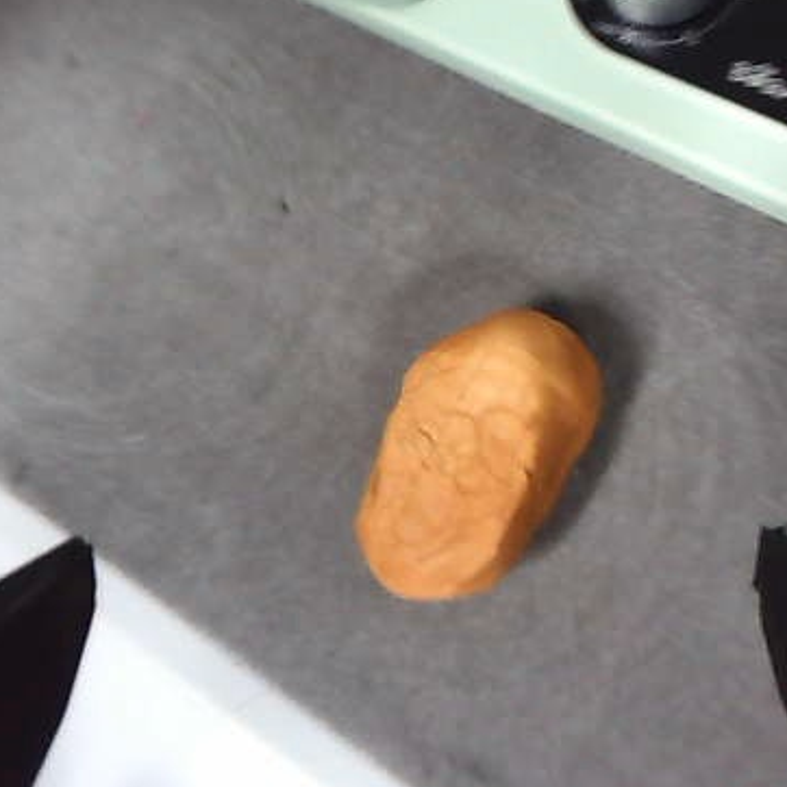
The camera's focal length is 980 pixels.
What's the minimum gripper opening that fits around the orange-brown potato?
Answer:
around 5.4 centimeters
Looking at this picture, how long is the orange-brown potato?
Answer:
around 9.0 centimeters
